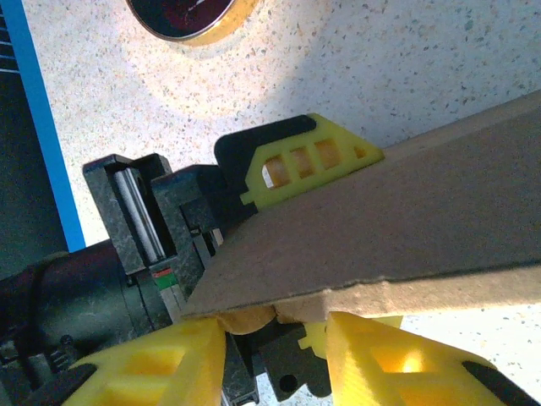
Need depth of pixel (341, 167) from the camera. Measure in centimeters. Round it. 13 centimeters
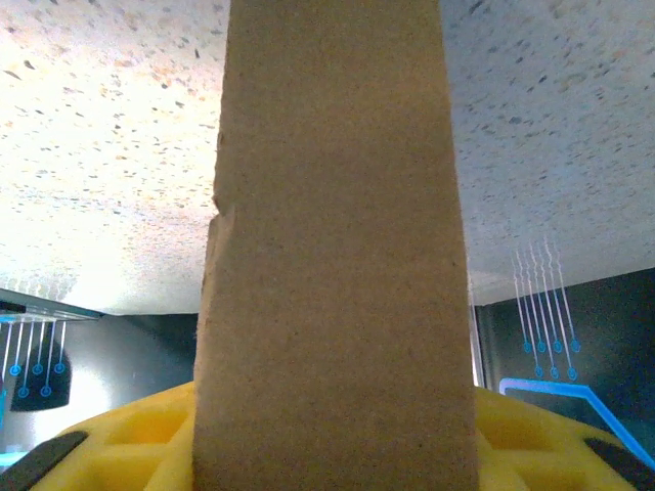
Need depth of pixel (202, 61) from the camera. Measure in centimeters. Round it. 10 centimeters
